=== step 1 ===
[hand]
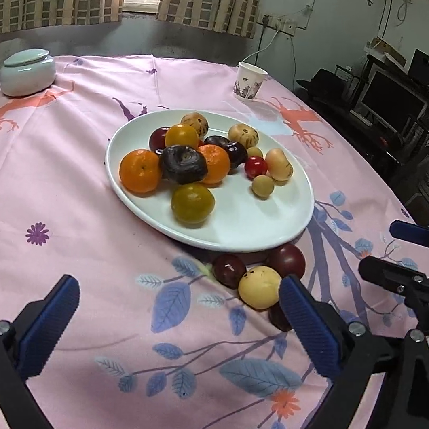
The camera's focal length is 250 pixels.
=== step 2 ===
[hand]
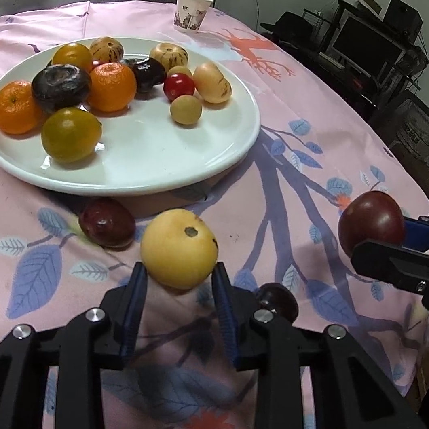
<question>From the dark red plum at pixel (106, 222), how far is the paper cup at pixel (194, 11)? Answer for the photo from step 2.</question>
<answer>My estimate is 45.8 centimeters.</answer>
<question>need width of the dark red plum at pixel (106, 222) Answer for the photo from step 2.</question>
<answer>That'd be about 3.3 centimeters.</answer>
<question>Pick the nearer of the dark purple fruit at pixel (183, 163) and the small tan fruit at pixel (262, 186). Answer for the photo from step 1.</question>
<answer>Should be the dark purple fruit.</answer>
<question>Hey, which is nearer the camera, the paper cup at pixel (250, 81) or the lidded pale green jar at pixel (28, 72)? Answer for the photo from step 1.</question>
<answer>Should be the lidded pale green jar.</answer>
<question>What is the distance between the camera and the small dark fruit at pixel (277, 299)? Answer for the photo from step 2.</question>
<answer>The small dark fruit at pixel (277, 299) sits about 12.2 centimeters away.</answer>
